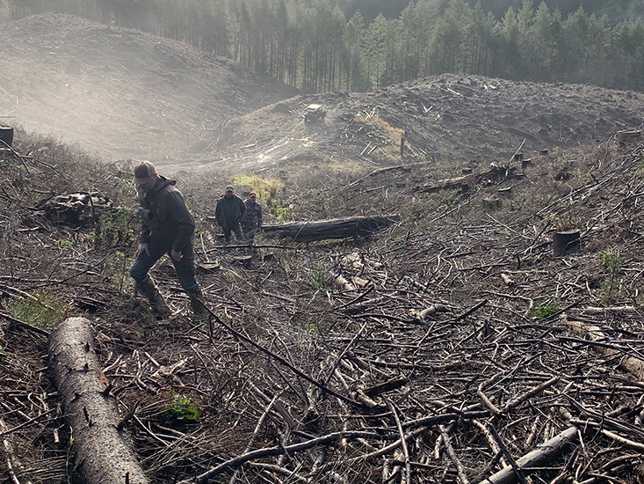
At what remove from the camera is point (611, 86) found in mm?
58483

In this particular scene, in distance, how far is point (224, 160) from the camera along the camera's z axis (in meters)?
26.7

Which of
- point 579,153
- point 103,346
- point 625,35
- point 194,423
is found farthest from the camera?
point 625,35

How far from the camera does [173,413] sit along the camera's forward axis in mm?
3860

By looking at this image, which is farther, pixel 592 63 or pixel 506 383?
pixel 592 63

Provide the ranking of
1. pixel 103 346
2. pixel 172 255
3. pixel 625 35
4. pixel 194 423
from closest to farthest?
1. pixel 194 423
2. pixel 103 346
3. pixel 172 255
4. pixel 625 35

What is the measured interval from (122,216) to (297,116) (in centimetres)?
2605

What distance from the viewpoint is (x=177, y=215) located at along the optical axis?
19.9 feet

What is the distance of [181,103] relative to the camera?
1600 inches

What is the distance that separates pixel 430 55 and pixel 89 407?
5843 cm

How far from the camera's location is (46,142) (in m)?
14.4

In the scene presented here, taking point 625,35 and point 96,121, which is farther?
point 625,35

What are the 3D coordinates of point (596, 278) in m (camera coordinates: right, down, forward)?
(3.23, 0.43, 6.93)

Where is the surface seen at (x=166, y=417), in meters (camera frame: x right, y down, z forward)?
(-1.07, 1.21, 3.85)

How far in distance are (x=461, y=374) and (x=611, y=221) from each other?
5.71m

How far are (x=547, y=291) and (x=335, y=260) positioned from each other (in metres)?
3.55

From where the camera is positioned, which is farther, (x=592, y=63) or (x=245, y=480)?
(x=592, y=63)

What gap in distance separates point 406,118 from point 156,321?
2895 centimetres

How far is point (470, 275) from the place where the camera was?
307 inches

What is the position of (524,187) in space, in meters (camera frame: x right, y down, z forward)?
(4.50, -1.21, 13.02)

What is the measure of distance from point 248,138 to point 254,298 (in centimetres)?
2553

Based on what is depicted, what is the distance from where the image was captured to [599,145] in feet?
61.2

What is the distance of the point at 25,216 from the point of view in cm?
819
